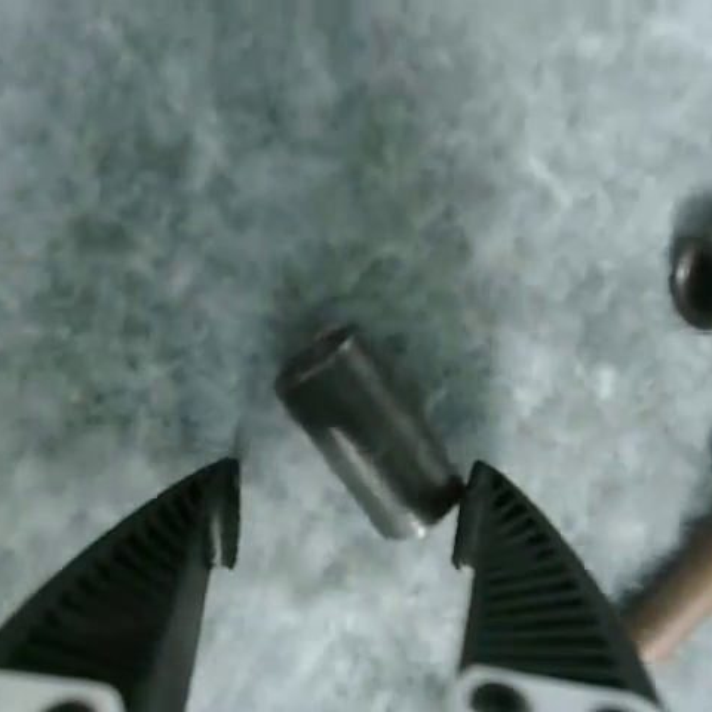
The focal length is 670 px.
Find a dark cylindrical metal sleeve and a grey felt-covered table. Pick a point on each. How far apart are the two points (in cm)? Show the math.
Dark cylindrical metal sleeve: at (368, 430), depth ≈ 11.4 cm
Grey felt-covered table: at (25, 223), depth ≈ 11.8 cm
Gap in the image plane ≈ 7.0 cm
Depth gap = 11.8 - 11.4 = 0.4 cm
Distance = √(gap in the image plane² + depth gap²) = √(7.0² + 0.4²) = 7.0 cm
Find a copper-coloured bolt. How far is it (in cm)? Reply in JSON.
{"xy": [691, 586], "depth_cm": 13.3}
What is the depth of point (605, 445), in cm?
12.9
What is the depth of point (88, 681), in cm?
7.6
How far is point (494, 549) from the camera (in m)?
0.100
